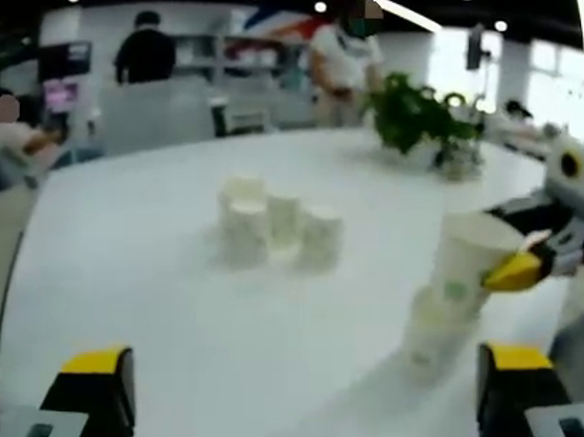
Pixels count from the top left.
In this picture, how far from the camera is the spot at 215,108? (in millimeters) That's 2778 mm.
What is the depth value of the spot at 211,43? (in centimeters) The camera is 450.9 cm from the spot at 211,43.
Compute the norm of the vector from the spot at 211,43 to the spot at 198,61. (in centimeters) I'd say 42.9 cm.
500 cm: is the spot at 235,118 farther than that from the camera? No
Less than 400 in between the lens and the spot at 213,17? Yes
